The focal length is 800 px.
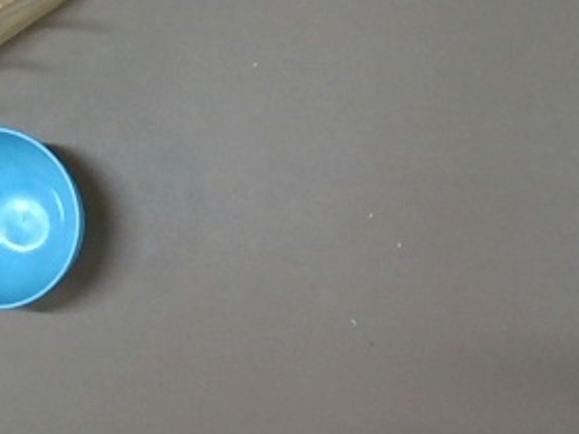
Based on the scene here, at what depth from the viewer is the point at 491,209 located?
62.9 centimetres

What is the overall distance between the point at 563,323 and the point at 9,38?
1.625 feet

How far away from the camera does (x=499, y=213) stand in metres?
0.628

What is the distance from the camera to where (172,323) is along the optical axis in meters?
0.651

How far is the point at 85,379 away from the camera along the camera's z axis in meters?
0.656

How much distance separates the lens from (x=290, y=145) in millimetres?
648

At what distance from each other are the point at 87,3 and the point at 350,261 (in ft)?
0.955

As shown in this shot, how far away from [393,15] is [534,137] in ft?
0.474

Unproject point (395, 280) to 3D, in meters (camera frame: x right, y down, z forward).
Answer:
(0.085, 0.051, 0.634)

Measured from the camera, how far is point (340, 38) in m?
0.648

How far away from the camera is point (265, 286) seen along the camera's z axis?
0.645m

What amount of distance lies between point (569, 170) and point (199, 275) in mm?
304

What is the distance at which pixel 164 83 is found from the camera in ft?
2.169

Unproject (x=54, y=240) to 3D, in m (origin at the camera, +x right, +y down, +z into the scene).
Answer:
(-0.184, 0.020, 0.646)

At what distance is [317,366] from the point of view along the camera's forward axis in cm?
63.7

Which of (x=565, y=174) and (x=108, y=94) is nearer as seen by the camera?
(x=565, y=174)

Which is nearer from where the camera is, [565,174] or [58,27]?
[565,174]

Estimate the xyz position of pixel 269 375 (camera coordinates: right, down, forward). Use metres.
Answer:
(-0.016, 0.128, 0.641)

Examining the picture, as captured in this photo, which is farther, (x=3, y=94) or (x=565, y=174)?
(x=3, y=94)

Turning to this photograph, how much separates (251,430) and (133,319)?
132 mm

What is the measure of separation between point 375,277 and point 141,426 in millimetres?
227
